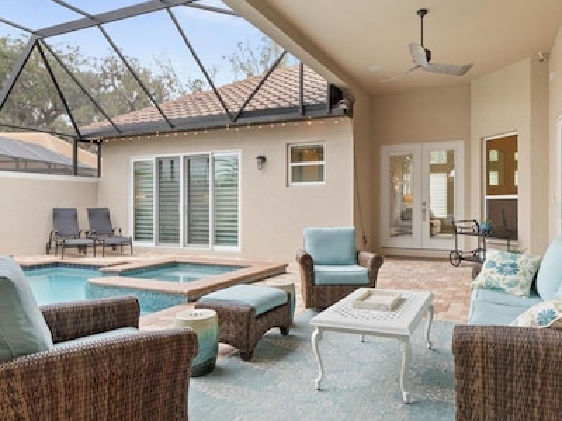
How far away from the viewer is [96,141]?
9727mm

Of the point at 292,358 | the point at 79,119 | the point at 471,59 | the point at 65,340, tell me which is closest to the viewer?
the point at 65,340

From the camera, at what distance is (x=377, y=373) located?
2.72m

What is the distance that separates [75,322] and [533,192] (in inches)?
244

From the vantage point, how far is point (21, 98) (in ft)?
27.5

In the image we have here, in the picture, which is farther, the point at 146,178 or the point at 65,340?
the point at 146,178

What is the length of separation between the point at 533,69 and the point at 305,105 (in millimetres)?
3636

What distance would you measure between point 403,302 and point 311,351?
842 mm

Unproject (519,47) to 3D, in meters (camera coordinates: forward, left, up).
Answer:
(5.58, -3.43, 2.35)

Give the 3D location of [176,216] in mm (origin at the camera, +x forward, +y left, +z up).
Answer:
(9167, 2281, -128)

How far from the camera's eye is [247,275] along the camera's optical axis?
5836mm

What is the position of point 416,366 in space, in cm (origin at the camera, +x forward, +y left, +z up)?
(283, -95, -109)

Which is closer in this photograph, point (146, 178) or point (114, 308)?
point (114, 308)

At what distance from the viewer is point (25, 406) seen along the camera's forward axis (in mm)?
1578

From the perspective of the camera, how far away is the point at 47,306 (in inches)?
90.0

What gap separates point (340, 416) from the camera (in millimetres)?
2214

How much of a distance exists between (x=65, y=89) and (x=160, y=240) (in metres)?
3.65

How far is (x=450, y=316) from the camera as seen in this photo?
13.0ft

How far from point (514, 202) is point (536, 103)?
1.70m

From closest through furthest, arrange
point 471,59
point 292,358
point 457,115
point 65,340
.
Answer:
point 65,340 < point 292,358 < point 471,59 < point 457,115

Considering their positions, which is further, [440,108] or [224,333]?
[440,108]

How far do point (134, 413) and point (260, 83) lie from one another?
6.06 m

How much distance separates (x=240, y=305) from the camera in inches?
121
